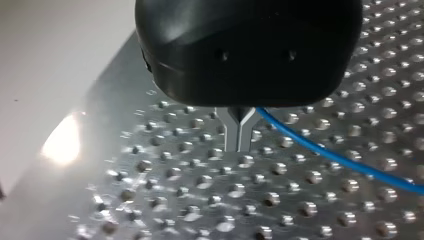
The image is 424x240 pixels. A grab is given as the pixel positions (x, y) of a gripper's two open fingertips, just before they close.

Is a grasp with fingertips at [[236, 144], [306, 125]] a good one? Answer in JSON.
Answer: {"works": true}

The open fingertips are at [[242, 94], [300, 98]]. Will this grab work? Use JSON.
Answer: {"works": false, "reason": "misses"}

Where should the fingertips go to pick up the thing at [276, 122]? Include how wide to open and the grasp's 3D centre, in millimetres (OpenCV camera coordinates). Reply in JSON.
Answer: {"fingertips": [[273, 160], [282, 112]], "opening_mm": 37, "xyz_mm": [39, 4, 186]}

